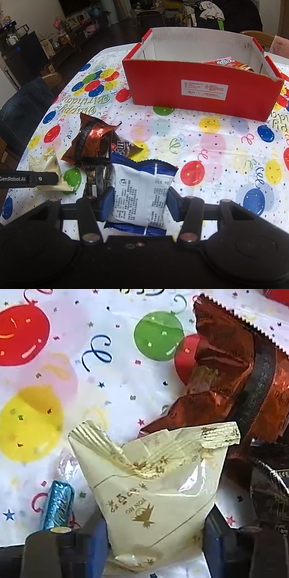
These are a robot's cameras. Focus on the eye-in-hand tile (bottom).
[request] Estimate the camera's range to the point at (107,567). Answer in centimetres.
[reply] 18.8
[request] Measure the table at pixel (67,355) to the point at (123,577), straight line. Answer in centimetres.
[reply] 13.7
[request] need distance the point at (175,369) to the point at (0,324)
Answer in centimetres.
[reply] 12.0
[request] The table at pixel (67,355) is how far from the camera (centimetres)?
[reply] 23.7
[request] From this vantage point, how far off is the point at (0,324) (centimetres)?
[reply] 23.6
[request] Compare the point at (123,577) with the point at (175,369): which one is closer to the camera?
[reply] point at (123,577)
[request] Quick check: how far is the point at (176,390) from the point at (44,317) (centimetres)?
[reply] 10.1
